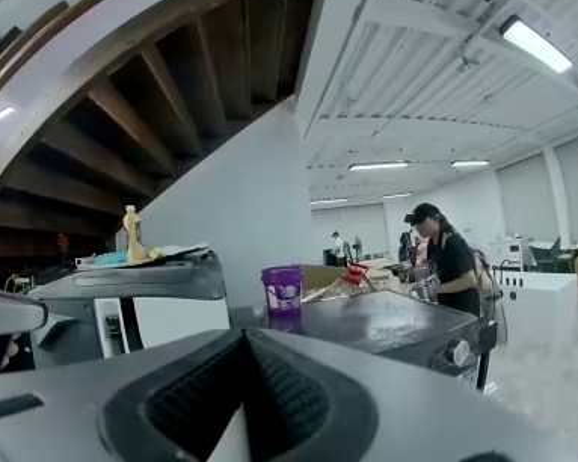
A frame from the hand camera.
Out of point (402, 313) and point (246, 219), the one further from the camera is point (246, 219).
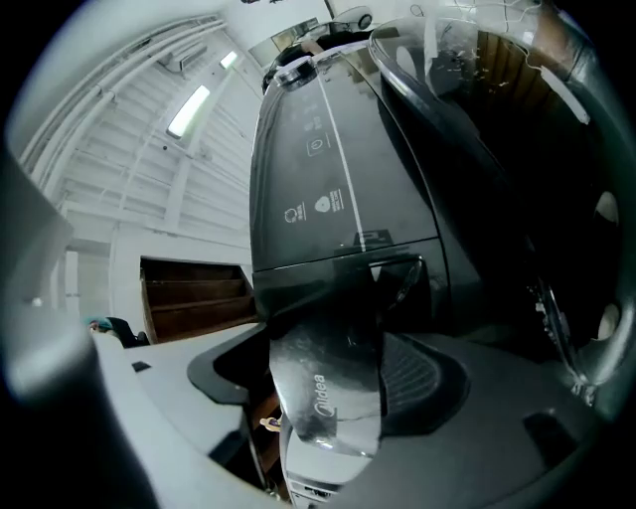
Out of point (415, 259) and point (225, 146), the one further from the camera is point (225, 146).
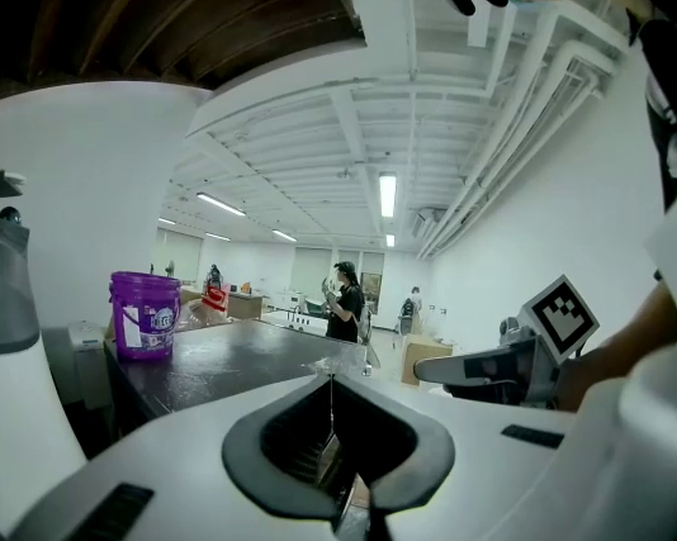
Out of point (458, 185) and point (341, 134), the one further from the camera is point (458, 185).
